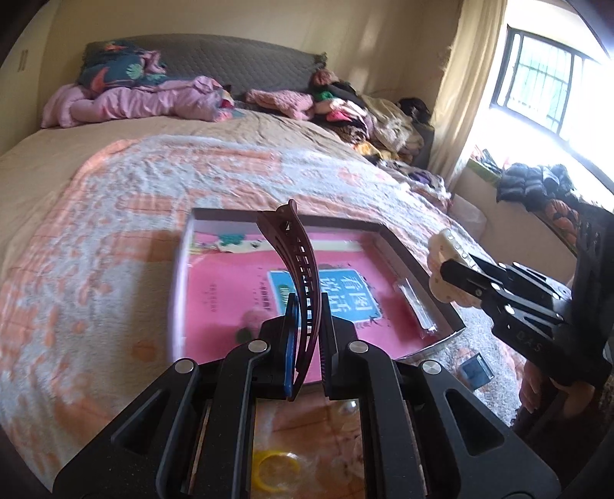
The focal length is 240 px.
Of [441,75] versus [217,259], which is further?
[441,75]

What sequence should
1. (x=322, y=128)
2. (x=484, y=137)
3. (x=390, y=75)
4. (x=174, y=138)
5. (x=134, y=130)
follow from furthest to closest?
1. (x=390, y=75)
2. (x=484, y=137)
3. (x=322, y=128)
4. (x=134, y=130)
5. (x=174, y=138)

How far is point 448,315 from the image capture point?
25.1 centimetres

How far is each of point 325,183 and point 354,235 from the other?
0.835 feet

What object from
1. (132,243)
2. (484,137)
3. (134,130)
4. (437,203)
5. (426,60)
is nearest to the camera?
(132,243)

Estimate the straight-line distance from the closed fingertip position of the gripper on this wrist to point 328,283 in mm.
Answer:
153

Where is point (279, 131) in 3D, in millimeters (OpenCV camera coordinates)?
(-126, -526, 1006)

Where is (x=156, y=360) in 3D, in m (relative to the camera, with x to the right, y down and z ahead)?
(-0.123, 0.095, 0.148)

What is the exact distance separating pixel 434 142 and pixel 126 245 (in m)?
2.06

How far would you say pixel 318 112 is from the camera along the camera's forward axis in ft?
5.13

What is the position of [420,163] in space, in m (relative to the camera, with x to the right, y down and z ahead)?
(0.929, -0.663, 1.698)

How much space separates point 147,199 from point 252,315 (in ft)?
0.90

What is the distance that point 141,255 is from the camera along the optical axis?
23.0 centimetres

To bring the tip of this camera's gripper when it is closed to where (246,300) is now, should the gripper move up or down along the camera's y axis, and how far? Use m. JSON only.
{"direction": "down", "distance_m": 0.022}

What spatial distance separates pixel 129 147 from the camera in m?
0.46

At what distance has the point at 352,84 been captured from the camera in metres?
1.99

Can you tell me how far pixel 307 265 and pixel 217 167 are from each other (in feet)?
1.51

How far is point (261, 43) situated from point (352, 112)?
3.384 feet

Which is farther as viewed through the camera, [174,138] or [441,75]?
[441,75]

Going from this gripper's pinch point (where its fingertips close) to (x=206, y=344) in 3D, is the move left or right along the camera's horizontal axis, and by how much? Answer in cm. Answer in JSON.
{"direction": "left", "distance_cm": 8.6}

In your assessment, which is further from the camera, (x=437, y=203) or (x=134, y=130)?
(x=437, y=203)

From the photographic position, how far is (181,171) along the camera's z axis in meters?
0.43

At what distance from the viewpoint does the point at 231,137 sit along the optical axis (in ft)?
2.48

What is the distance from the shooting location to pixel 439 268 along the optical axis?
0.17m

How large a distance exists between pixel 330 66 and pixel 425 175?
1.43m

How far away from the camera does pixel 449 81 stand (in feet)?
4.41

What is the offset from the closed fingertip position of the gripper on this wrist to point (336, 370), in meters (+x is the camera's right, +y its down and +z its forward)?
(0.010, 0.007, -0.060)
